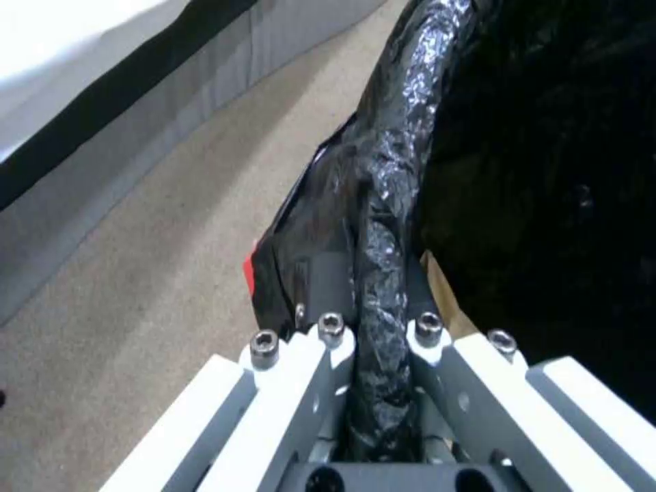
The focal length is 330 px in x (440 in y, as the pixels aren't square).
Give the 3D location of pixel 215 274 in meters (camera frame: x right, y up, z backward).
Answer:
(-0.183, -0.035, -0.543)

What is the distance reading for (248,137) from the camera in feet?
2.31

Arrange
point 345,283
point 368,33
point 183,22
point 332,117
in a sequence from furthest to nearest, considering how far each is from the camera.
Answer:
point 368,33 → point 332,117 → point 183,22 → point 345,283

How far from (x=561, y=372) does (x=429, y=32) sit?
8.4 cm

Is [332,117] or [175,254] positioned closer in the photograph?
[175,254]

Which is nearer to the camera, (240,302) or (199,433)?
(199,433)

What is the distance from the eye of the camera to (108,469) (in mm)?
402

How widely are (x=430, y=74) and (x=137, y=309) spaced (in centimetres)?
51.3

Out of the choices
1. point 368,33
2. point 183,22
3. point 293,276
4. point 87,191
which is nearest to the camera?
point 293,276

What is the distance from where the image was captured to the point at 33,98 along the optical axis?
25.4cm

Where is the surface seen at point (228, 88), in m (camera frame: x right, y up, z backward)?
(-0.212, 0.251, -0.709)

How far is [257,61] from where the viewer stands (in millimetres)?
745

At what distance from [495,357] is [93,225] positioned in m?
0.62

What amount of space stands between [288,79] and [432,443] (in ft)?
2.67

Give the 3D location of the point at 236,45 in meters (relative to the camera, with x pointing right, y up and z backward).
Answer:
(-0.184, 0.302, -0.669)

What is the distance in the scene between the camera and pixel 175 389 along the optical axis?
0.45 metres

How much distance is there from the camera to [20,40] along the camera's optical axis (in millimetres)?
232

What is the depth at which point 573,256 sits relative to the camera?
214 millimetres

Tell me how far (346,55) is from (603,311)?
0.82 meters

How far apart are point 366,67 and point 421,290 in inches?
34.45

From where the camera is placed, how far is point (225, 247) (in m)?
0.57

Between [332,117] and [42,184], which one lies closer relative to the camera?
[42,184]

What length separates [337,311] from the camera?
94mm
